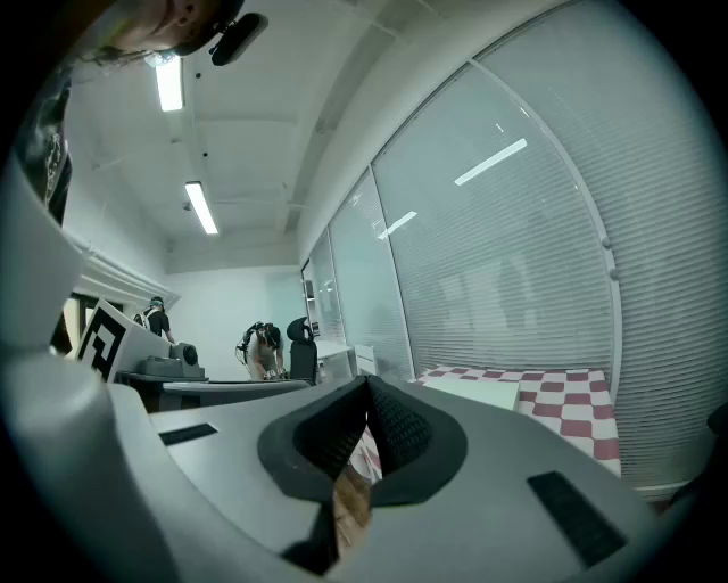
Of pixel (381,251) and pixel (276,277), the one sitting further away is pixel (276,277).
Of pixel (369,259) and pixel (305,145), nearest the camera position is pixel (369,259).
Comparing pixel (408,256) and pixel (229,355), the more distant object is pixel (229,355).
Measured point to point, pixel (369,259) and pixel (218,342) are 11.9 feet apart.
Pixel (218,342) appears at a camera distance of 9.4 feet.
